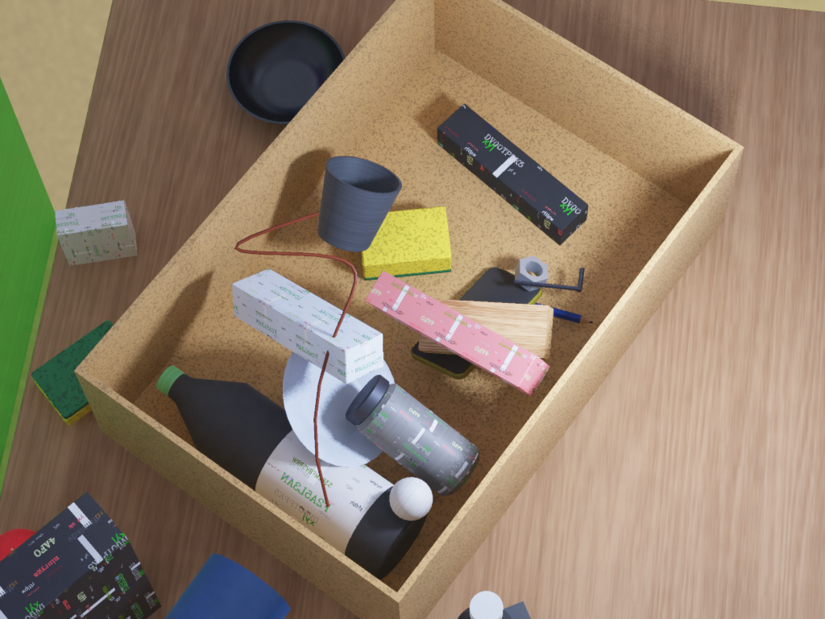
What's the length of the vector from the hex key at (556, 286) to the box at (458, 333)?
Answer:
0.16 m
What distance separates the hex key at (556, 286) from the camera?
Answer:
2.08 m
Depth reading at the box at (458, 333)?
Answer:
1.97 m
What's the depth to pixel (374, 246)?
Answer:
2.12 m
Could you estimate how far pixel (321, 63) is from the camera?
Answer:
2.26 m
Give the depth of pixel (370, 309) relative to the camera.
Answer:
2.14 m
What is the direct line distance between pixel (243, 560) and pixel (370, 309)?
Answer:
0.31 m
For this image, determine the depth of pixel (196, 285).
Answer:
2.06 m
